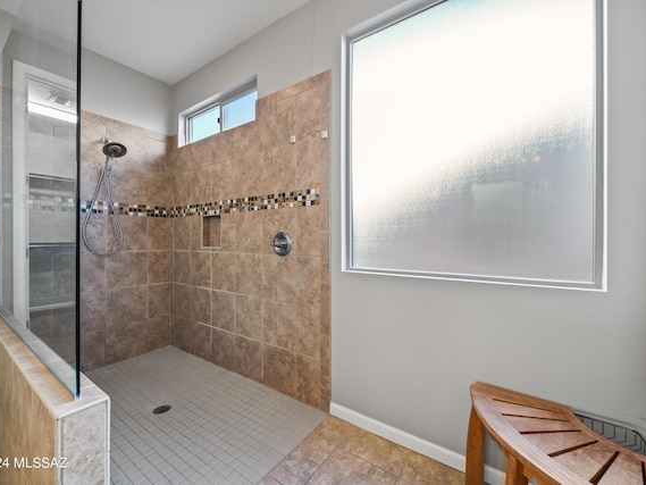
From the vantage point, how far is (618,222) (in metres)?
1.03

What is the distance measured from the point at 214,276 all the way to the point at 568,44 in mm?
2667

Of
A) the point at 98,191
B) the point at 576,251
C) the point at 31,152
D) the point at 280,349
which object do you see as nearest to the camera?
the point at 576,251

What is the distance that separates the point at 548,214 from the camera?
119 centimetres

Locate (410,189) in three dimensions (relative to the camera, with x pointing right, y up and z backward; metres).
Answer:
(0.48, 0.29, -1.57)

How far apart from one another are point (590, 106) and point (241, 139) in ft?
6.96

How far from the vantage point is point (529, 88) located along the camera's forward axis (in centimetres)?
124

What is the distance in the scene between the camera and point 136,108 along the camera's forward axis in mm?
2736

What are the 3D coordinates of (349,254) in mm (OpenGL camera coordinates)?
(165, -78, -1780)

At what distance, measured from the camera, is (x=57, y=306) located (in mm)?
1096

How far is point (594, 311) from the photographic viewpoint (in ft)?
3.50

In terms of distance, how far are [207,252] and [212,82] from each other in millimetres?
1515

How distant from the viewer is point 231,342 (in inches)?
96.0

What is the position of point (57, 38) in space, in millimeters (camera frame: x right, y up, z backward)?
(-977, 752, -1096)

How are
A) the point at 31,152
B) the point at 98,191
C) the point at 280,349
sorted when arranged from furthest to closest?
the point at 98,191
the point at 280,349
the point at 31,152

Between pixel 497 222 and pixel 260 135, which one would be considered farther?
pixel 260 135

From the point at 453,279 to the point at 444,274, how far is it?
69 mm

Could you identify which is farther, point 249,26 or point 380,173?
point 249,26

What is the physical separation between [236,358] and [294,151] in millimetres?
1705

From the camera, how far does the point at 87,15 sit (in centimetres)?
205

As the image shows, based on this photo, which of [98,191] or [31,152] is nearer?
[31,152]

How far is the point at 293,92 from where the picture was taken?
6.48 ft

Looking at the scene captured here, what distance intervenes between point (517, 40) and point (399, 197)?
86cm
